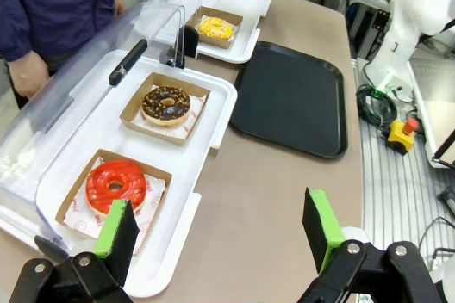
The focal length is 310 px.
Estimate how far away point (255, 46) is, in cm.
81.2
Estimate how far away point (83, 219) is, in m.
0.42
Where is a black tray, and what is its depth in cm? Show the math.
Pixel: (292, 95)
Edges: (235, 80), (344, 117)
Size in pixels = √((344 − 235)² + (117 − 80)²) = 115 px
Physical size ≈ 27.0 cm
Depth = focal length × physical size ÷ size in pixels = 310 × 27.0 ÷ 115 = 72.8 cm
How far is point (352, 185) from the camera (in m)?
0.55
